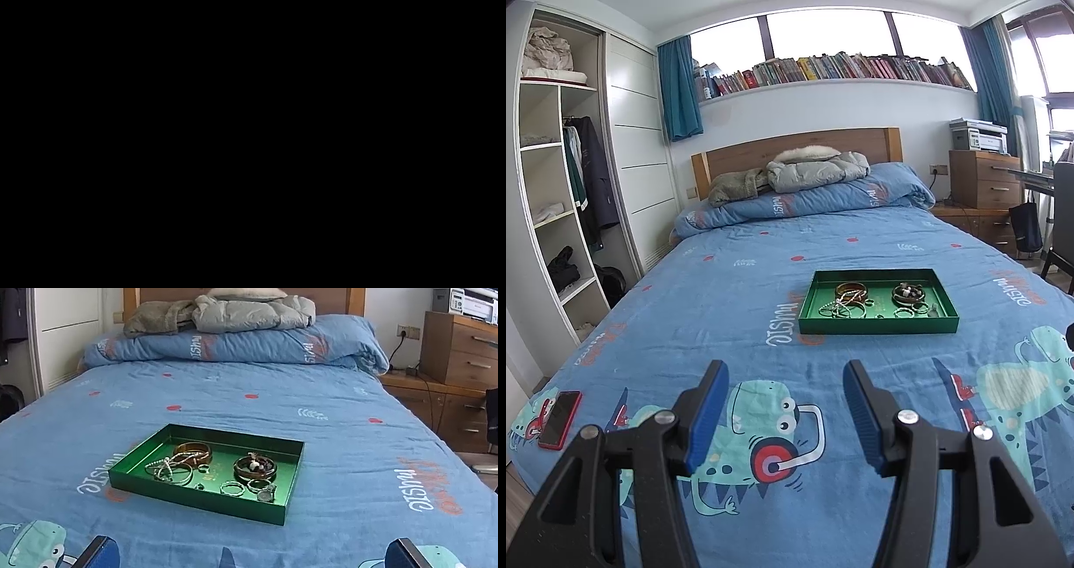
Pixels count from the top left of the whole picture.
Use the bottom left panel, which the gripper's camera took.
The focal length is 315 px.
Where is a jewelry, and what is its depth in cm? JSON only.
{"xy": [204, 468], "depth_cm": 56.6}
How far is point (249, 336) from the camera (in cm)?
144.6
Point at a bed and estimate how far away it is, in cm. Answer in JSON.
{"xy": [347, 456], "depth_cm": 63.3}
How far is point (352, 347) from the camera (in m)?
1.428
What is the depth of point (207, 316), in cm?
140.9
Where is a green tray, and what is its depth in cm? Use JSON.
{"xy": [220, 504], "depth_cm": 44.6}
